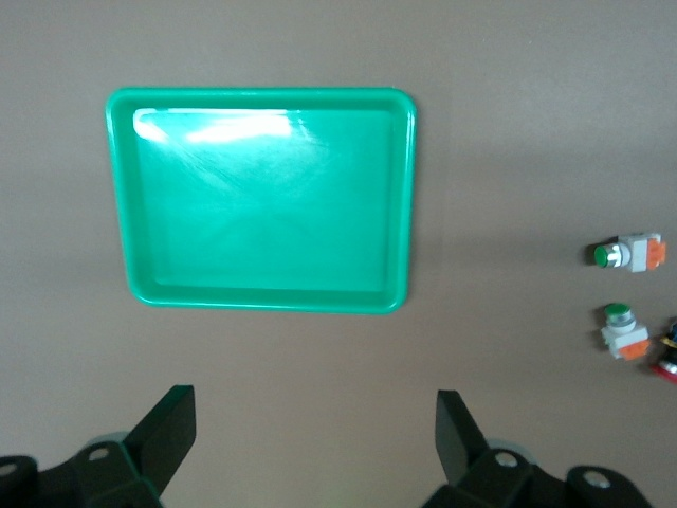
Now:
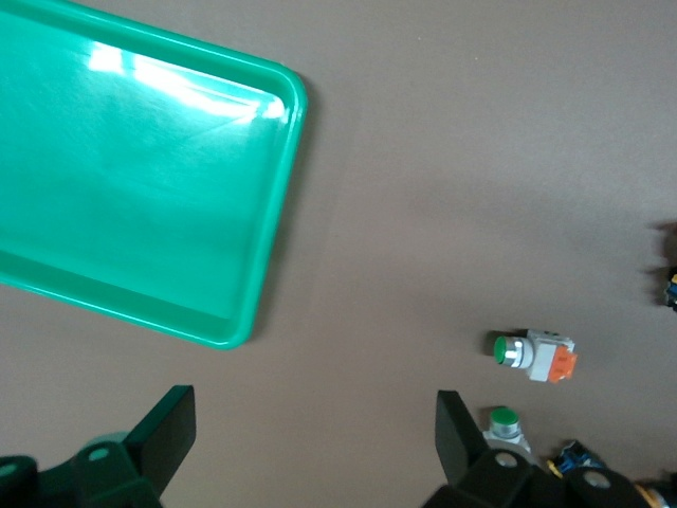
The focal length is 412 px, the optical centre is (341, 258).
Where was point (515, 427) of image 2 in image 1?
[628, 314]
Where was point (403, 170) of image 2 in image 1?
[493, 140]
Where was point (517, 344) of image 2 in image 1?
[615, 247]
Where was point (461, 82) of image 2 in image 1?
[522, 63]
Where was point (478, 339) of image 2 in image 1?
[580, 254]
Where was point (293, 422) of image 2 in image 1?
[447, 361]
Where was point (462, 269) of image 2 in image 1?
[555, 202]
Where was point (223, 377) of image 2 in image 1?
[385, 339]
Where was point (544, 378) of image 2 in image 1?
[643, 268]
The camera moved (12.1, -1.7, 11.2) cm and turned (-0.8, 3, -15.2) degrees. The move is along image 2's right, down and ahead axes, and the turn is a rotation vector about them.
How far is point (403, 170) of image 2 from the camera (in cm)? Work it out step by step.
Match in image 1: (493, 140)
Lens distortion: small
Without the rotation = (493, 140) rotated by (0.8, -3, 15.2) degrees = (495, 177)
Parallax in x = 495 − 403 = 92 px
Pixels from centre = 495 − 341 = 154 px
Depth = (focal length × move right − pixels from centre × move ahead) / parallax = (412 × 12.1 − 154 × 11.2) / 92 = (4985.2 − 1724.8) / 92 = 3260.4 / 92 = 35.4 cm
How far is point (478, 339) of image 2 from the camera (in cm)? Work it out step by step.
Match in image 1: (580, 254)
Lens distortion: small
Without the rotation = (580, 254) rotated by (0.8, -3, 15.2) degrees = (546, 307)
Parallax in x = 546 − 478 = 68 px
Pixels from centre = 546 − 341 = 205 px
Depth = (focal length × move right − pixels from centre × move ahead) / parallax = (412 × 12.1 − 205 × 11.2) / 68 = (4985.2 − 2296) / 68 = 2689.2 / 68 = 39.5 cm
